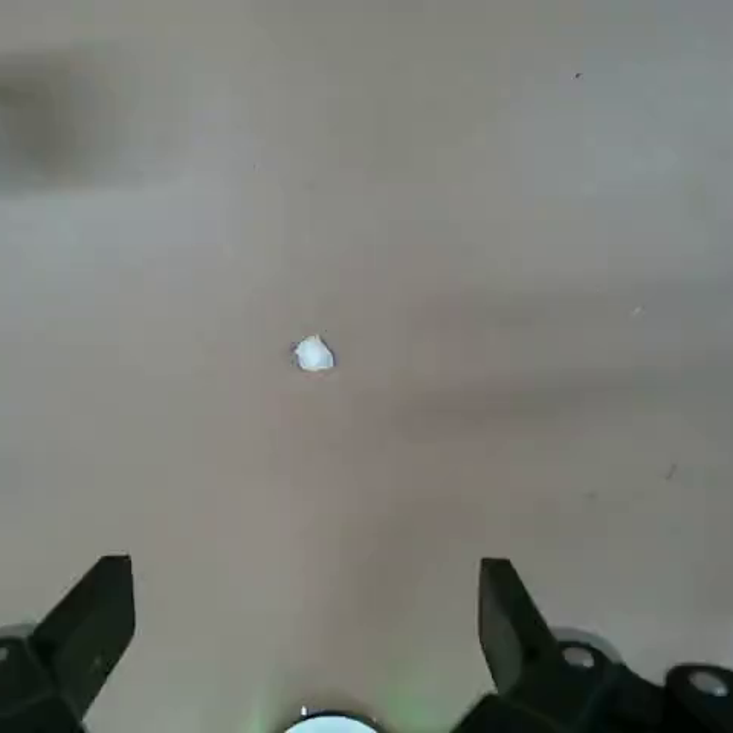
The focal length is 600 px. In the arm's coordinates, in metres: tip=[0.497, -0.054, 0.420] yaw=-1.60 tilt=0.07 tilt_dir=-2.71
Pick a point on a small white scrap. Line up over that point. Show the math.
Small white scrap: at (313, 358)
Going straight down, the gripper lands at: (326, 345)
Error right in the picture: about -0.013 m
Error up in the picture: about -0.011 m
Picture right, in the arm's axes = (cos(yaw), sin(yaw)) = (cos(-1.60), sin(-1.60)) = (-0.029, -1.000)
Picture up, in the arm's axes = (-sin(yaw), cos(yaw)) = (1.000, -0.029)
Move = error right * picture right + error up * picture up = -0.013 * (-0.029, -1.000) + (-0.011) * (1.000, -0.029) = (-0.011, 0.013) m
Goal = tip + move = (0.497, -0.054) + (-0.011, 0.013) = (0.486, -0.041) m
Length of the move = sqrt((-0.011)^2 + 0.013^2) = 0.017 m
Lined up before moving (within 0.02 m)? 0.017 < 0.02, so yes
